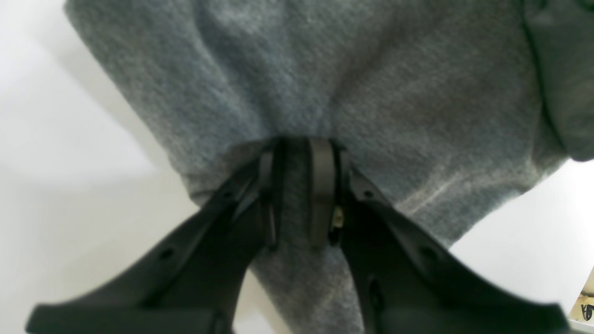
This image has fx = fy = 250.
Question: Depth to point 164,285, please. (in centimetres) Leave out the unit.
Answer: 5.2

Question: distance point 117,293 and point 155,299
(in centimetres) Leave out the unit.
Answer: 0.7

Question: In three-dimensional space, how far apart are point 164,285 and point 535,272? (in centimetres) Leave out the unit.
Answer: 24.7

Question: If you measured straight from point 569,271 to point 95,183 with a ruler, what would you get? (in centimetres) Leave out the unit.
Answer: 32.2

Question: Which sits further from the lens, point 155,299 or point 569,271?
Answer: point 569,271

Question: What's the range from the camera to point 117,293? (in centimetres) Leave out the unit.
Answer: 4.9

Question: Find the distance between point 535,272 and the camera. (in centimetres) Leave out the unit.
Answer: 18.4

